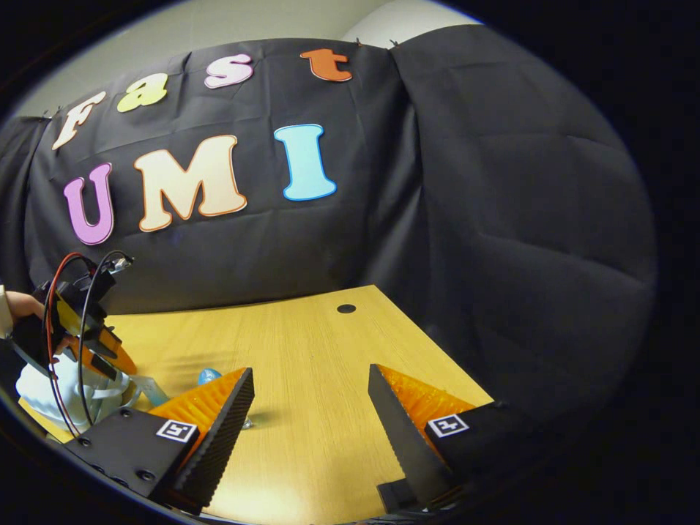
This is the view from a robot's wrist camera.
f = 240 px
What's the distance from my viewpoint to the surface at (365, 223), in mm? The surface at (365, 223) sits about 812 millimeters away.
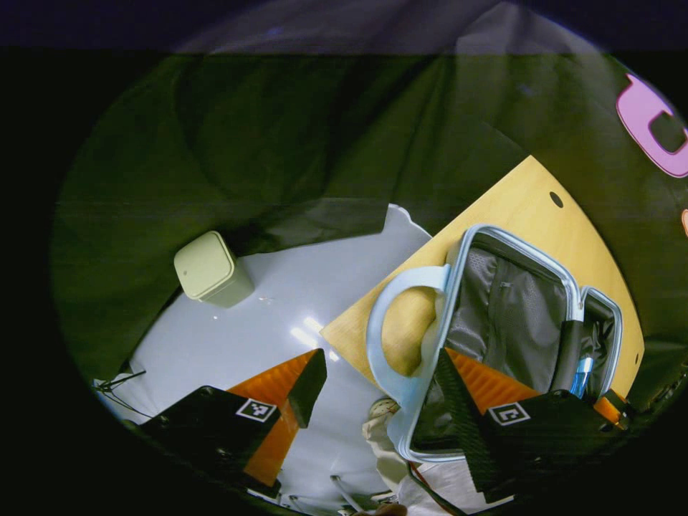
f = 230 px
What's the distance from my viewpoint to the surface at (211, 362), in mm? The surface at (211, 362) sits about 750 millimeters away.
